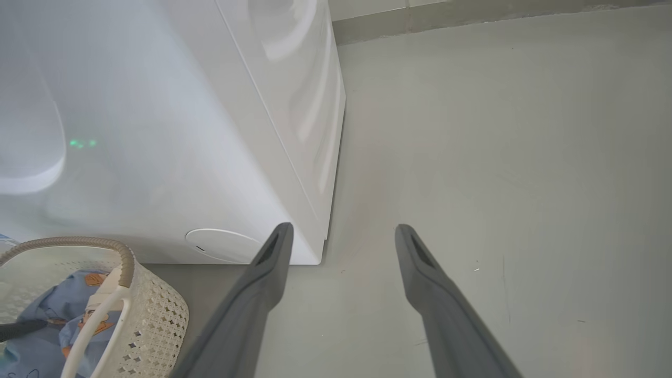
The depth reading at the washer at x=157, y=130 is 0.175m.
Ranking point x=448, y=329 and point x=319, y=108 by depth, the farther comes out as point x=319, y=108.
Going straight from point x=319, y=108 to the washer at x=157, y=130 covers 0.236m.
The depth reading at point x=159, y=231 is 0.305m.
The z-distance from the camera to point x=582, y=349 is 0.244m.
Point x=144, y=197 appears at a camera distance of 0.247m.
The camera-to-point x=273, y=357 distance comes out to 0.307m.
